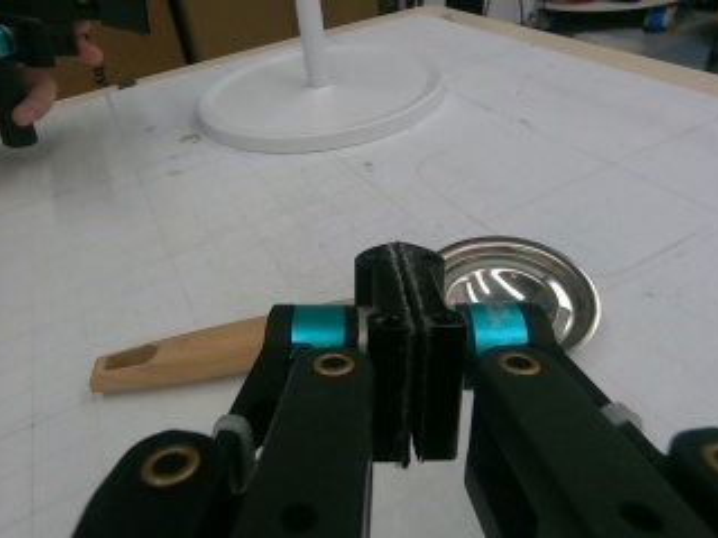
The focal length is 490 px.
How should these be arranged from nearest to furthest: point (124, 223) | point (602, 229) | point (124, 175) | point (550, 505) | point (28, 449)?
point (550, 505)
point (28, 449)
point (602, 229)
point (124, 223)
point (124, 175)

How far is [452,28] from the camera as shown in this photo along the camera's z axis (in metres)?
0.547

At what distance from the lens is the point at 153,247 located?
0.887 feet

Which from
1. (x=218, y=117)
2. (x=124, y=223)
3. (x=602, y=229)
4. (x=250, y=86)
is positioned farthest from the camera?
(x=250, y=86)

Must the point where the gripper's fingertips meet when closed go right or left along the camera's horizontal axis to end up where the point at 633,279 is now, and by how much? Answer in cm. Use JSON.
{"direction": "right", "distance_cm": 11.4}

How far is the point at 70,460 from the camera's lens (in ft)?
0.571

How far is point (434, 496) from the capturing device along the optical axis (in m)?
0.151

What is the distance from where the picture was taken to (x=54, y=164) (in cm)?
37.5

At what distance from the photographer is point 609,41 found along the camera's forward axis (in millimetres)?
2342

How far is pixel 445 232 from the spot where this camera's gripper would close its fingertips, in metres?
0.150

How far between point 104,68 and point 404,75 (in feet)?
5.492

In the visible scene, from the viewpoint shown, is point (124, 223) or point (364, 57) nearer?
point (124, 223)

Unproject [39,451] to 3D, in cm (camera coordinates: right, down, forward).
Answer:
(-12.0, 6.9, 17.8)

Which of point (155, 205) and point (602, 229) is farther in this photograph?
point (155, 205)

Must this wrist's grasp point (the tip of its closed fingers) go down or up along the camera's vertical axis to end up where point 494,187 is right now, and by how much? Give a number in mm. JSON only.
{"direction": "up", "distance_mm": 53}

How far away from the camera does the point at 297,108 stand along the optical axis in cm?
37.6

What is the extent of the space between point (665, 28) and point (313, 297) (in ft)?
9.553

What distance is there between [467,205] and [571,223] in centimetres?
5.3

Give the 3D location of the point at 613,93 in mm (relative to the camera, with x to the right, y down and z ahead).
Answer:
(189, -131, 366)

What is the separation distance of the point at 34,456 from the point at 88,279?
4.11 inches

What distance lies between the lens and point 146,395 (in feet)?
0.633

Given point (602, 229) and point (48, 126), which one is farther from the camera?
point (48, 126)

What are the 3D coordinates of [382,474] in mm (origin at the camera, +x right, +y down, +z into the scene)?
(8, 66, 158)

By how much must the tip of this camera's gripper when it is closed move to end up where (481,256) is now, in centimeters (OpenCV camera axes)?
(4.9, -1.2, 10.9)

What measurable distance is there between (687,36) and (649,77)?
2.492 m

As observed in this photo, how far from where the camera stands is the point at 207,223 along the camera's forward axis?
28.5 centimetres

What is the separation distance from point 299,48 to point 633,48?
2303 mm
